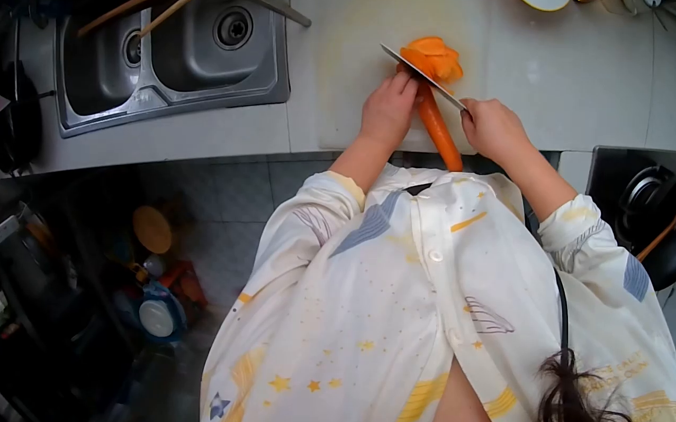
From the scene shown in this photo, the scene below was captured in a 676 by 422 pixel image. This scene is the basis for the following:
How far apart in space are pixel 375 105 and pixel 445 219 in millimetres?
200

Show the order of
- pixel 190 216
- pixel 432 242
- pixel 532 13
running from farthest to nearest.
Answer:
pixel 190 216
pixel 532 13
pixel 432 242

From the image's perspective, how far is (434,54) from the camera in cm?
47.2

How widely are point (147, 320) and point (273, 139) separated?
4.303 ft

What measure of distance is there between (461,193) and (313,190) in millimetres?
171

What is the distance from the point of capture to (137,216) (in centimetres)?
134.3

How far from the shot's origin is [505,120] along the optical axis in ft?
1.238

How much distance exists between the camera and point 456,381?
0.196 m

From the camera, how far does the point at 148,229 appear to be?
1.344m

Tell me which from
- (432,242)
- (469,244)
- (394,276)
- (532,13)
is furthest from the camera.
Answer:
(532,13)

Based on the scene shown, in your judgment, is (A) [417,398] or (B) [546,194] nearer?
(A) [417,398]

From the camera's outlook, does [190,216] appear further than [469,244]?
Yes

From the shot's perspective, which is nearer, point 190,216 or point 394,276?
point 394,276

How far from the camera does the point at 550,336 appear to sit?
19.4cm

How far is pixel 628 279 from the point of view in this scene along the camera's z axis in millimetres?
238

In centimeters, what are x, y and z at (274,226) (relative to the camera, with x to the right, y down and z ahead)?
(-7.5, 1.9, 37.8)

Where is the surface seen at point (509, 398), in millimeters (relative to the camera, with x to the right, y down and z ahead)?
(111, 133, 174)

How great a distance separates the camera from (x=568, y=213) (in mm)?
321

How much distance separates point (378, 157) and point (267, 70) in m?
0.288

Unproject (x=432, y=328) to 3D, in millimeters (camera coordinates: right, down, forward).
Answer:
(70, 91, 232)

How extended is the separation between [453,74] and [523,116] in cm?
17.2

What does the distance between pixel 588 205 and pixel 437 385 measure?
29.8cm

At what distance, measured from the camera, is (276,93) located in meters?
0.563
